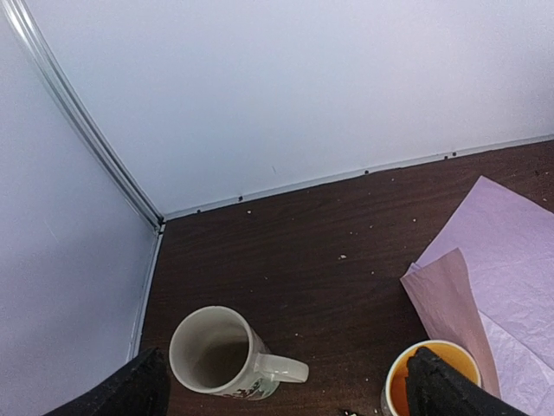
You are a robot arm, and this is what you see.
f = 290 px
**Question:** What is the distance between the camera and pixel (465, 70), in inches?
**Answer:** 16.6

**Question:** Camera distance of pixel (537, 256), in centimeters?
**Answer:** 34.1

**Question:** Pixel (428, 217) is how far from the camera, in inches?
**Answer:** 17.8

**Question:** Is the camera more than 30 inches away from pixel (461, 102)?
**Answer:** No.

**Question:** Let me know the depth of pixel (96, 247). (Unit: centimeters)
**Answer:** 46.2

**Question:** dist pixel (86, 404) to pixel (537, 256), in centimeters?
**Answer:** 53.9

